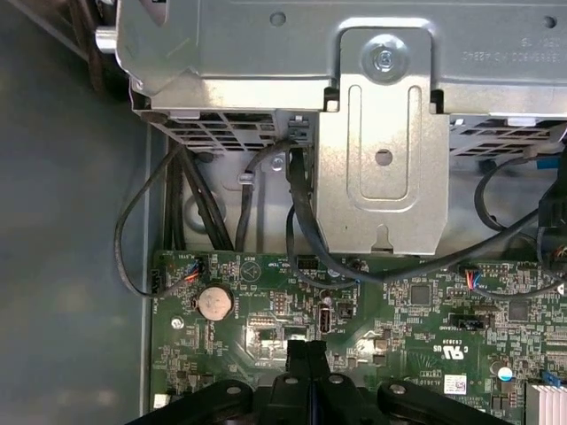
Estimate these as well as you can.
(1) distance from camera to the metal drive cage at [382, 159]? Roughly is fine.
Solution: 131 mm
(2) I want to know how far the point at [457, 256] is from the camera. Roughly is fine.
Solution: 198 mm
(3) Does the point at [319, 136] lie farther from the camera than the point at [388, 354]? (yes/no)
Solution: no
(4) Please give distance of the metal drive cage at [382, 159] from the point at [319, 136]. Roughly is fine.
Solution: 25 mm
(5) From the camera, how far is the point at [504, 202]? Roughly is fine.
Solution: 221 mm
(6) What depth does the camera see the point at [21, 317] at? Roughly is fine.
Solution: 112 mm
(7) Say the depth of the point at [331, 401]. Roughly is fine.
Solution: 94 mm
